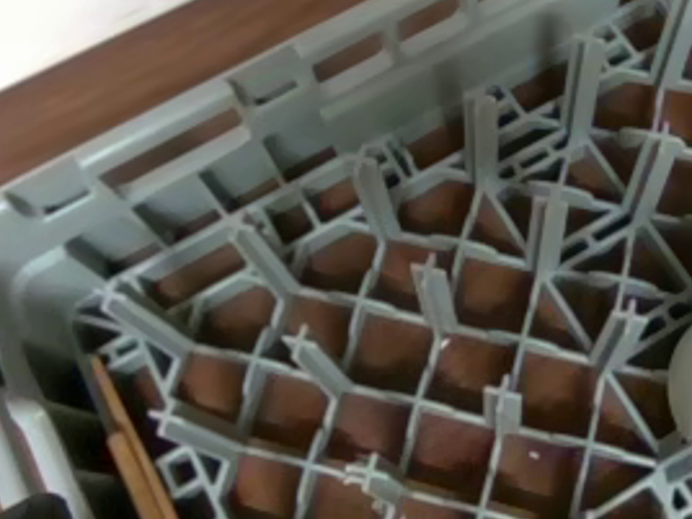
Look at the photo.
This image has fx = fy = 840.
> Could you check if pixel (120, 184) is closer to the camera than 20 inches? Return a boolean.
True
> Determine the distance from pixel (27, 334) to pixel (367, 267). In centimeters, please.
14.9 centimeters
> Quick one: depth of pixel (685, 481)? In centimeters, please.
33.9 centimeters
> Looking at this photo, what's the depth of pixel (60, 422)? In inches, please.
14.0 inches
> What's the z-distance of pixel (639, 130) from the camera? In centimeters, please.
40.2 centimeters
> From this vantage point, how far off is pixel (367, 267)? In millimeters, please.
405 millimeters
